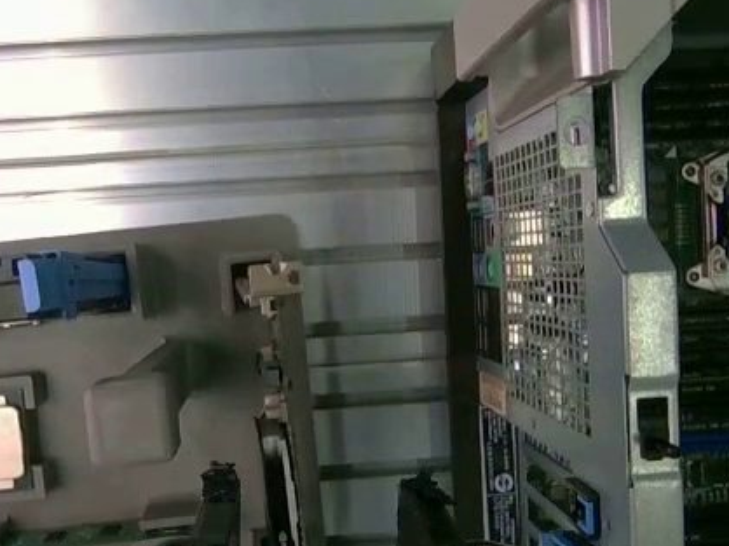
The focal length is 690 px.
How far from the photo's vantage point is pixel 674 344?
222 millimetres

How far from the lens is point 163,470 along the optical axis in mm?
360

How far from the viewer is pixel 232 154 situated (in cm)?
36.9

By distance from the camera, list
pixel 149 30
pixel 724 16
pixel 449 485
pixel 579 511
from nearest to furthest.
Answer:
pixel 579 511 → pixel 724 16 → pixel 149 30 → pixel 449 485

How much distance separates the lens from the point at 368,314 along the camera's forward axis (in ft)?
1.250

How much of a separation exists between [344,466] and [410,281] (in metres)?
0.109

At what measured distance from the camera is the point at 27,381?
337mm

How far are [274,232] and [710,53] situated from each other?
0.249m

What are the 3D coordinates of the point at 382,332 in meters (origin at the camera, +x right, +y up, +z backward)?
(0.009, -0.033, -0.382)

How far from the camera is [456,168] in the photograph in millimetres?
366

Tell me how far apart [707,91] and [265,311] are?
0.265 metres

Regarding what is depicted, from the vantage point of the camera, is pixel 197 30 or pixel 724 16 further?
pixel 197 30

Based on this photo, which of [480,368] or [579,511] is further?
[480,368]

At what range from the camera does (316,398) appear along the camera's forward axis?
0.378 metres

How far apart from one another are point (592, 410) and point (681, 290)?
0.169 metres

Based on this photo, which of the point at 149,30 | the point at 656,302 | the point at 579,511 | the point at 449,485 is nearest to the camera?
the point at 656,302

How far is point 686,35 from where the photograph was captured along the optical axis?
357mm

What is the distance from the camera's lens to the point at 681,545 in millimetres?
223

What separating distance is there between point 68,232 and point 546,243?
245 millimetres

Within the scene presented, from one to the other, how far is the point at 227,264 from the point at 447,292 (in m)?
0.117

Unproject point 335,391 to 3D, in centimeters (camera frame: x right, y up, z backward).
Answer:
(-1.6, -6.6, -37.9)

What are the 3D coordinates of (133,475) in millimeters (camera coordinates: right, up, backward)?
(-124, -109, -357)

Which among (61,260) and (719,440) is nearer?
(61,260)
